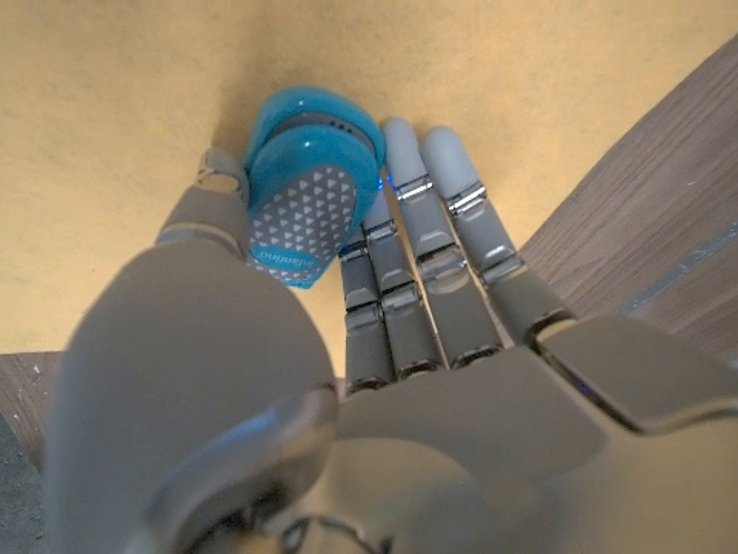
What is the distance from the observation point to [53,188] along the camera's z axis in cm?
13.9

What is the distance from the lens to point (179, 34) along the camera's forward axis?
11.5cm

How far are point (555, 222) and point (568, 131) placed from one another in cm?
5.8

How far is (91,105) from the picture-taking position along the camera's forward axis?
123mm

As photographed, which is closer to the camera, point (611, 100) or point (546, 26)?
point (546, 26)

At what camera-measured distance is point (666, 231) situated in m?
0.244

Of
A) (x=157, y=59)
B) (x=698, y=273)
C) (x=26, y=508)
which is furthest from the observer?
(x=26, y=508)

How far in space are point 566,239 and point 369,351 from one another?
0.173 metres

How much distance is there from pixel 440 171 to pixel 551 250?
14.3 centimetres

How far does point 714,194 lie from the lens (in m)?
0.228

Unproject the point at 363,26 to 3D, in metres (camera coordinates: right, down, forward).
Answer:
(-0.002, -0.083, 0.126)

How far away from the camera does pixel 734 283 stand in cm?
31.3

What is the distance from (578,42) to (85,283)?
0.257m

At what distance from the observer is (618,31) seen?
147mm

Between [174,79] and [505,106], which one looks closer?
[174,79]

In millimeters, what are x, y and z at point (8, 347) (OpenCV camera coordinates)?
(-223, 40, 196)

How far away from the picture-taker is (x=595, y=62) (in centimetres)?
15.4
